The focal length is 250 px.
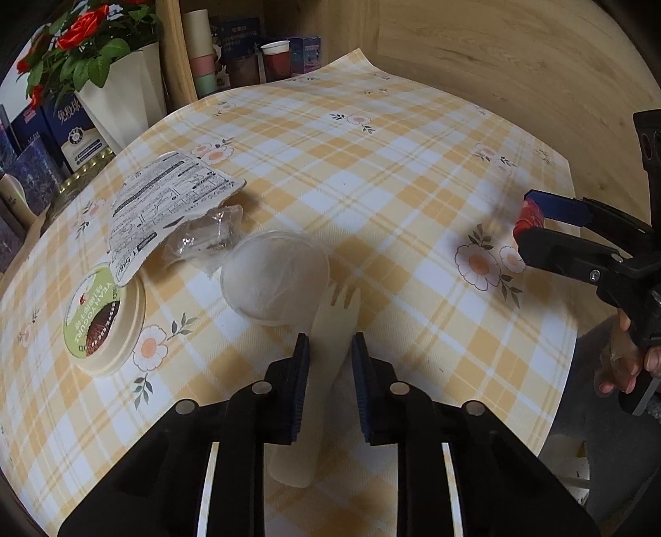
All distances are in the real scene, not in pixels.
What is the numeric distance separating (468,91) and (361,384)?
684mm

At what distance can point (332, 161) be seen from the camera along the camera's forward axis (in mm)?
223

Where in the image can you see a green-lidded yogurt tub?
(103,318)

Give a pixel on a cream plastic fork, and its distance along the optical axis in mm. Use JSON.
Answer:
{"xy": [343, 300], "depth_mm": 145}

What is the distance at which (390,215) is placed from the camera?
184mm

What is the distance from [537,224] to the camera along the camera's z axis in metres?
0.102

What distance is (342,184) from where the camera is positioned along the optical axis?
0.669ft

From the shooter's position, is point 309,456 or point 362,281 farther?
point 362,281

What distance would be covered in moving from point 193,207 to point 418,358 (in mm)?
162

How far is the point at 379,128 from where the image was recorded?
0.268 metres

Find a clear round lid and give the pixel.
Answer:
(277, 277)

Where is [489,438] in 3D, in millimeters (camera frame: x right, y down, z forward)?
(46, 46, 50)

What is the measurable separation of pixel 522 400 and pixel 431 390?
0.222 feet

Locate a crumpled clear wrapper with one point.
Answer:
(203, 236)

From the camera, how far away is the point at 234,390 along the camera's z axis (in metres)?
0.117

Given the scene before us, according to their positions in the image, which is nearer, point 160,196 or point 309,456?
point 309,456

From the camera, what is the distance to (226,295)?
14.7 cm

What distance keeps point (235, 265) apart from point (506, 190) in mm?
273

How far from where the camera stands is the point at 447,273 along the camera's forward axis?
0.157 meters

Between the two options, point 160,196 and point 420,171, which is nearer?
point 160,196

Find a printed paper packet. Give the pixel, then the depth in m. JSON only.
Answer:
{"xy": [165, 194], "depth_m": 0.163}

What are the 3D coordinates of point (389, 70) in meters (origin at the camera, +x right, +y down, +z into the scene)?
(0.169, -0.570, 0.527)
